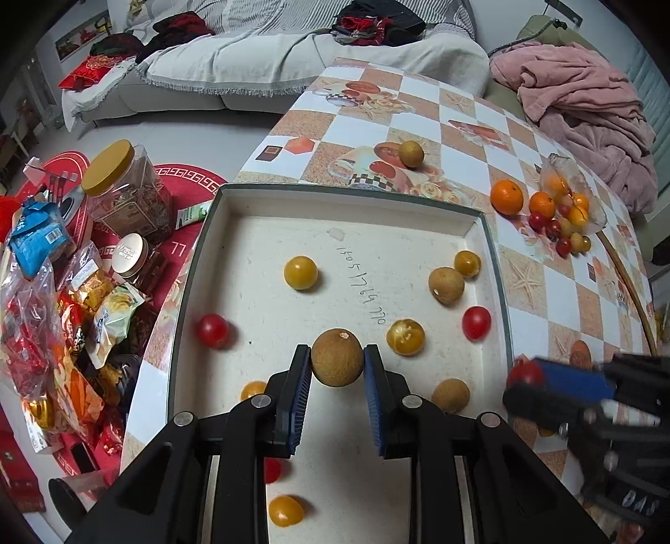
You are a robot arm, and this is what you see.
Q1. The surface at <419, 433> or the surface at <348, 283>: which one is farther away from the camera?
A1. the surface at <348, 283>

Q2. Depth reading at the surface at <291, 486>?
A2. 12.6 cm

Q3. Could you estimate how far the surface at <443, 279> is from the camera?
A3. 16.6 cm

